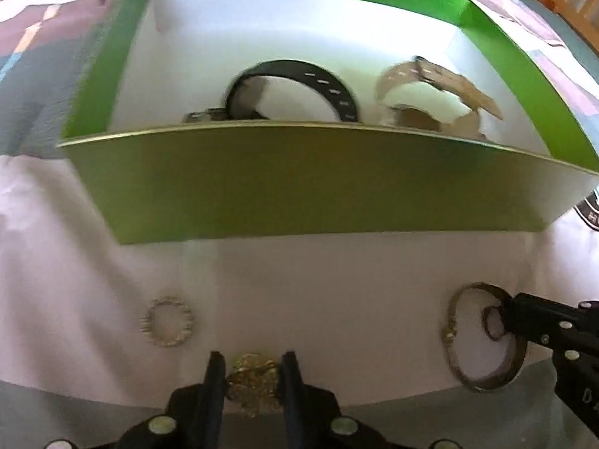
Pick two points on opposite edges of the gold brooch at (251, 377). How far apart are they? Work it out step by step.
Real size: about 2.6 cm
Edge pixels: (251, 352), (253, 416)
Size in the image = sqrt((253 - 251)^2 + (416 - 352)^2) = 64 px
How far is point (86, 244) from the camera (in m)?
0.151
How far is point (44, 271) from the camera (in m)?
0.145
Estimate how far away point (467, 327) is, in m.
0.148
